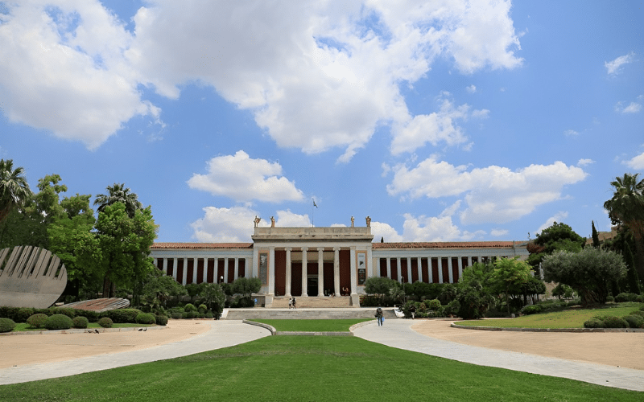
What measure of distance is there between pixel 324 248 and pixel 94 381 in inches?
2333

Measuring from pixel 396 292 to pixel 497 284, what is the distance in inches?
653

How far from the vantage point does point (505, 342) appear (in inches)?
736

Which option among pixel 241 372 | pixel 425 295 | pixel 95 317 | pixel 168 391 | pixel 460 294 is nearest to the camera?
pixel 168 391

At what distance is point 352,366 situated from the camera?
1003 cm

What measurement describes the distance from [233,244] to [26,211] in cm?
3420

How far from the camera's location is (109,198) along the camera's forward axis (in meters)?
46.7

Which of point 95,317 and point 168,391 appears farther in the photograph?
point 95,317

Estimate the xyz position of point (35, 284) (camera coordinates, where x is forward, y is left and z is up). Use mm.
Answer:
(25438, 17244, -5006)

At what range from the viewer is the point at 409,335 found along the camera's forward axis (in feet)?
75.0

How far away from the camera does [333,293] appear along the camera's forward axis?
68.2 metres

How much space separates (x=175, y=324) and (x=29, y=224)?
19304mm

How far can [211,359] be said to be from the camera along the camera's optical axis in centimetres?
1161

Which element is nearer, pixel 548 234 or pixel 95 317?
pixel 95 317

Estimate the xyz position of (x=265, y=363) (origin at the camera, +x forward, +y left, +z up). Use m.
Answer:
(10.55, 1.41, -4.04)

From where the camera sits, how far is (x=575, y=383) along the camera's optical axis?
796 centimetres

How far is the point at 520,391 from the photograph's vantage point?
7113 millimetres

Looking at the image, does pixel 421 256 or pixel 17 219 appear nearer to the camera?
pixel 17 219

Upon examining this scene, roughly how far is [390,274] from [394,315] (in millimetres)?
24011

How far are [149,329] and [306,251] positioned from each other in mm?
40221

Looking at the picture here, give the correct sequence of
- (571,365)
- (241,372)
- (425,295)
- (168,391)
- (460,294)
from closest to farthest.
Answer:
(168,391), (241,372), (571,365), (460,294), (425,295)

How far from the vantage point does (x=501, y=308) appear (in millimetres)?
42188

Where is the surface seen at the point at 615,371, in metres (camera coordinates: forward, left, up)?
(9.86, -6.83, -3.98)
